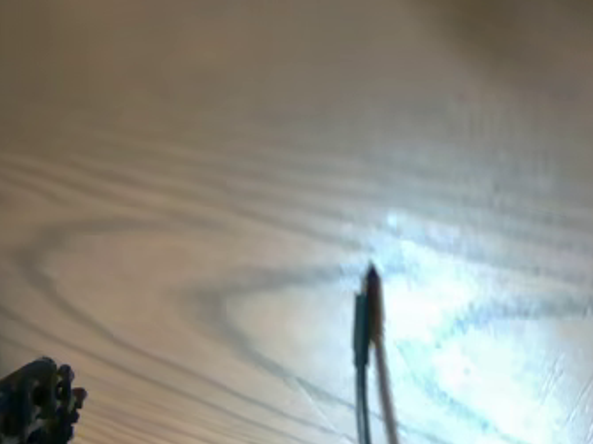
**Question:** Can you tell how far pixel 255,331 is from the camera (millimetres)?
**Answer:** 267 mm

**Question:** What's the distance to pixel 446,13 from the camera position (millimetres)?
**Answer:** 200 mm

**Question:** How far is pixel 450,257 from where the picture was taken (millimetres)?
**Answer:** 221 mm

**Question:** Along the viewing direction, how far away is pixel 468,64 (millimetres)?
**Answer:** 201 mm

